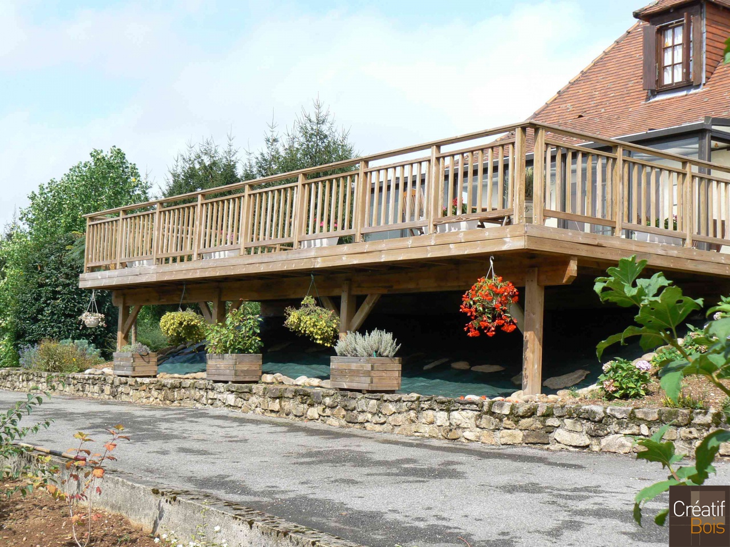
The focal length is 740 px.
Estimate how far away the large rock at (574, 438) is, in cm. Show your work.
Endpoints: (553, 434), (590, 443)
Actual size ≈ 40.8 cm
Size in the image = sqrt((590 - 553)^2 + (443 - 434)^2) = 38 px
Depth = focal length * actual size / size in the image = 740 * 40.8 / 38 = 794.5 cm
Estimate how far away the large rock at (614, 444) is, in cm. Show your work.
Endpoints: (600, 443), (632, 444)
Actual size ≈ 33.1 cm
Size in the image = sqrt((632 - 600)^2 + (444 - 443)^2) = 32 px
Depth = focal length * actual size / size in the image = 740 * 33.1 / 32 = 765.4 cm
